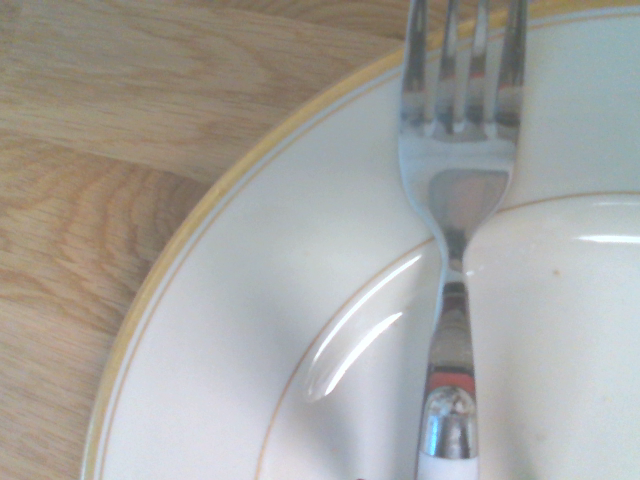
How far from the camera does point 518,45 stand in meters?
0.134

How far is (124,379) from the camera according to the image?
0.499 ft

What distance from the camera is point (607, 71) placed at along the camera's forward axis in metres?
0.132

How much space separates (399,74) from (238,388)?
0.086 metres

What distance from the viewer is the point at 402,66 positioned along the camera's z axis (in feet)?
0.464

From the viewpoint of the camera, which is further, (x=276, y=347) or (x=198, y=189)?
(x=198, y=189)

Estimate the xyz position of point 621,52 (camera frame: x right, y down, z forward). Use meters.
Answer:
(0.064, -0.039, 0.131)

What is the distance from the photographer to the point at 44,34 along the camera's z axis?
0.189 meters

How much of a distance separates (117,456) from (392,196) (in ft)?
0.307

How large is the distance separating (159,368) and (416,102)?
0.090 meters

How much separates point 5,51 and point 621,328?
192 millimetres

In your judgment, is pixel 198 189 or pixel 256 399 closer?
pixel 256 399

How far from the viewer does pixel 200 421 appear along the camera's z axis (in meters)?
0.152

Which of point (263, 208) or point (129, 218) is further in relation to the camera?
point (129, 218)

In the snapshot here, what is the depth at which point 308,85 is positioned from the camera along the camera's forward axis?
6.73 inches

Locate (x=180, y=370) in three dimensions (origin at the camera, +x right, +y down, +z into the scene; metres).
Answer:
(-0.035, 0.034, 0.152)

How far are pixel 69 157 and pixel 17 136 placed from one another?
0.063 feet

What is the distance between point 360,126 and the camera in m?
0.144

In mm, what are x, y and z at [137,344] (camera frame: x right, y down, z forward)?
(-46, 27, 152)

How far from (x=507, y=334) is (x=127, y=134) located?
121 millimetres

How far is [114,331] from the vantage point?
0.179 m
